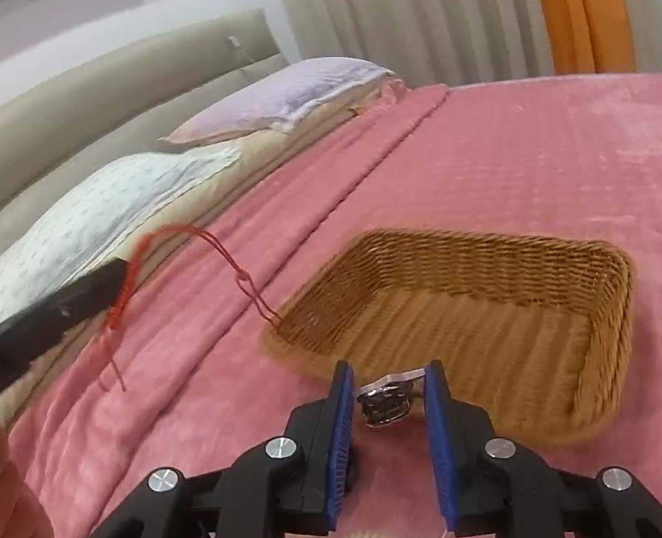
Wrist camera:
What's the camera depth reading for the point at <506, 230> in inches?
=> Roughly 17.0 inches from the viewpoint.
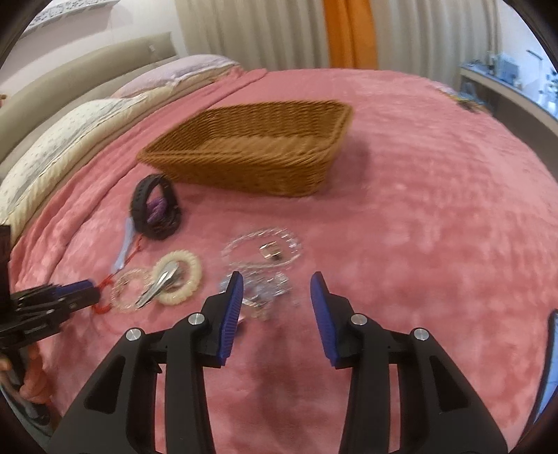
What's the camera depth reading for the point at <295, 63> in inches?
=> Roughly 58.8 inches from the viewpoint.
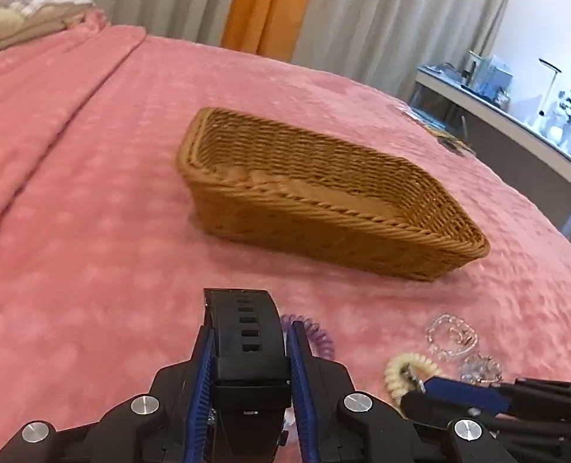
What's the camera depth reading for the point at <133, 445> in inches?
=> Roughly 2.3 inches from the viewpoint.
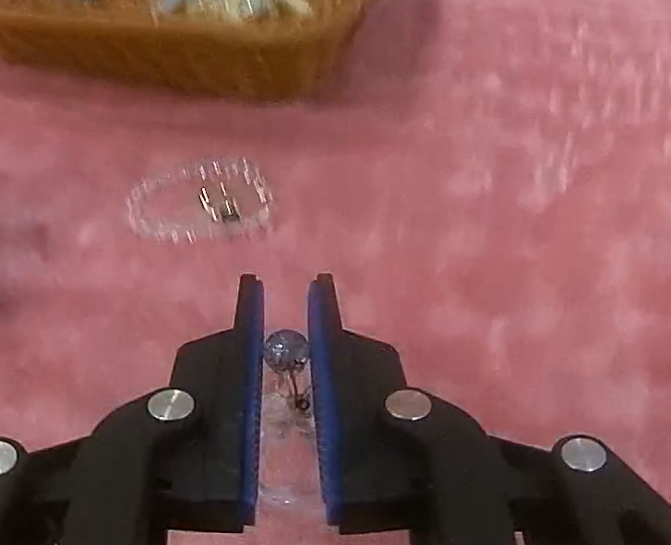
What's the camera depth reading for the point at <161, 159> in inches?
=> Roughly 10.3 inches from the viewpoint.
